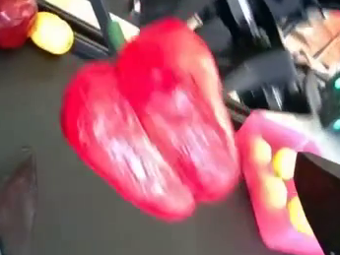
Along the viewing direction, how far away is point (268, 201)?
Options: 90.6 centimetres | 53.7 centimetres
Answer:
53.7 centimetres
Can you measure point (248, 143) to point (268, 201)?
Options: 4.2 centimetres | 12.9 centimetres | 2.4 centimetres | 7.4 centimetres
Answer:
12.9 centimetres
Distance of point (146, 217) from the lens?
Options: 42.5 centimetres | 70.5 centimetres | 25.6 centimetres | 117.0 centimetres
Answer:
42.5 centimetres
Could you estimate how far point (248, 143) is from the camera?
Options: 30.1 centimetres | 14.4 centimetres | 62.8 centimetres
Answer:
62.8 centimetres
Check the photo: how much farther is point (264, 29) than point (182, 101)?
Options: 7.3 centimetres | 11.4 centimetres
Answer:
7.3 centimetres
